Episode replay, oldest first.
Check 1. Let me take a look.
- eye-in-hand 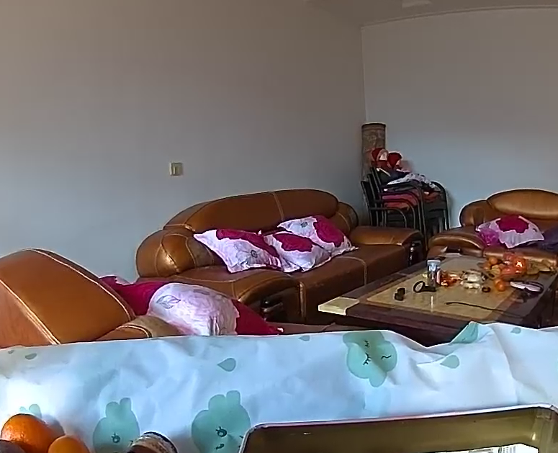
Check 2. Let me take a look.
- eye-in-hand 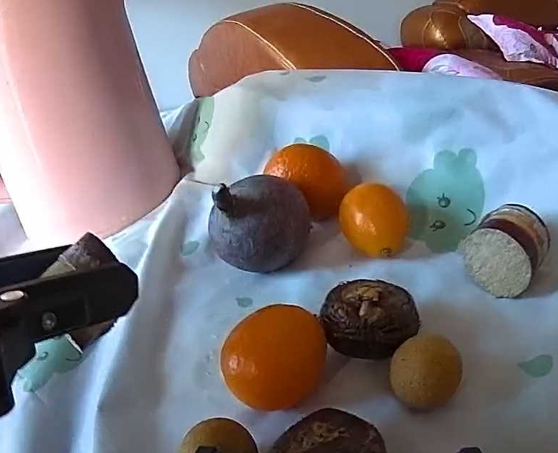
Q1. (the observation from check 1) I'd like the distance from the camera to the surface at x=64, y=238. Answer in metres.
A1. Roughly 2.37 m.

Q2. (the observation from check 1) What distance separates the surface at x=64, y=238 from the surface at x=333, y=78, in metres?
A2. Roughly 3.10 m.

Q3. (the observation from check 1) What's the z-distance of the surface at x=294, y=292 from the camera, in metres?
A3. Roughly 2.36 m.

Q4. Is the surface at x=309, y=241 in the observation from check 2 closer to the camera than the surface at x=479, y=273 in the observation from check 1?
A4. Yes.

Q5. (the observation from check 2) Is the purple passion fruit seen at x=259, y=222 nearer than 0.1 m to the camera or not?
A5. No.

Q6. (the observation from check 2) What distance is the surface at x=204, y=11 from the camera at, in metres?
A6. Roughly 2.06 m.

